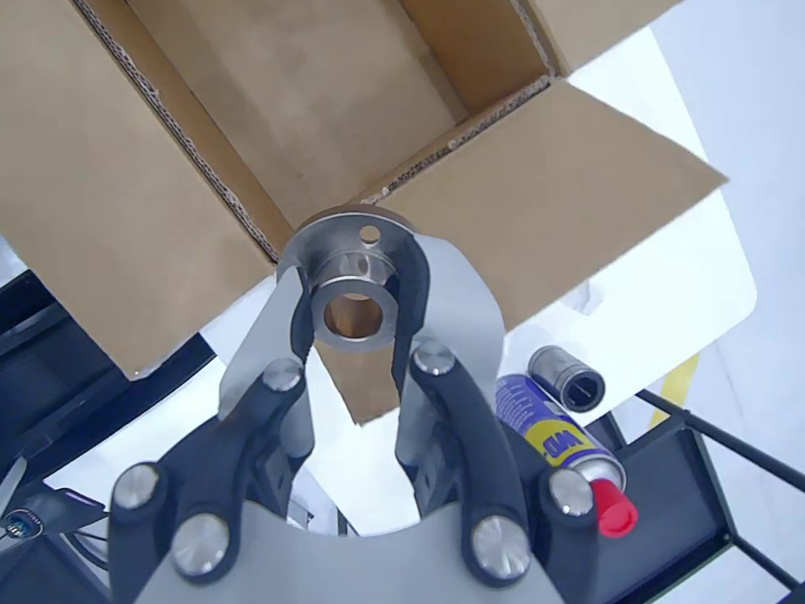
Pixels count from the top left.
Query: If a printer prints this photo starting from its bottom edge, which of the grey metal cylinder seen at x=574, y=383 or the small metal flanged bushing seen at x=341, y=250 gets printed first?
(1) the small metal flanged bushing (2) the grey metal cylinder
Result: (2) the grey metal cylinder
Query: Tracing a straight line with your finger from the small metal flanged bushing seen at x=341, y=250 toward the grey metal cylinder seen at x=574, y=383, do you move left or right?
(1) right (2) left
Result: (1) right
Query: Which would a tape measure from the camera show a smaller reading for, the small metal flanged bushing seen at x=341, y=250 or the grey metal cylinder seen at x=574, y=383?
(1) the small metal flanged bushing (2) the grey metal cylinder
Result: (1) the small metal flanged bushing
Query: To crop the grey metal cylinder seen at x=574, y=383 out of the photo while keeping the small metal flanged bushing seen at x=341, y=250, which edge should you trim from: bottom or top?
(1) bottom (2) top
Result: (1) bottom
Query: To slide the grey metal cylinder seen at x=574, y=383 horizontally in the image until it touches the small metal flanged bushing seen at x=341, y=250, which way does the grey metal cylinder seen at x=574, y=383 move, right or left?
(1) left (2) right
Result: (1) left
